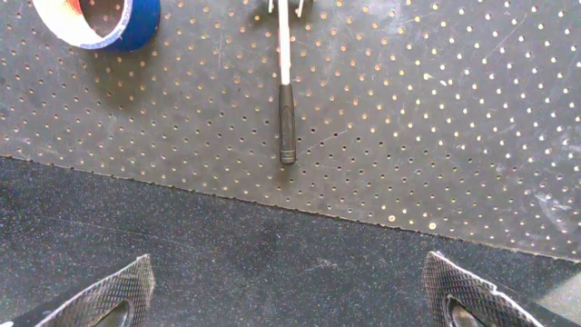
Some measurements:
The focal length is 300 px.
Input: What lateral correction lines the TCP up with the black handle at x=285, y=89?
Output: left 2.0 cm
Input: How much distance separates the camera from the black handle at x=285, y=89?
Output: about 30.3 cm
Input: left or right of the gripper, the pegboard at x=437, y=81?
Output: right
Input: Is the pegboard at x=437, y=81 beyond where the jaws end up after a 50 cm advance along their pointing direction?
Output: no
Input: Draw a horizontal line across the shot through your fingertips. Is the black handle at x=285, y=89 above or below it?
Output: above
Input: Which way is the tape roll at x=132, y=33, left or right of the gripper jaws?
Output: left
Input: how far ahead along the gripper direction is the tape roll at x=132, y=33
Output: about 21.5 cm
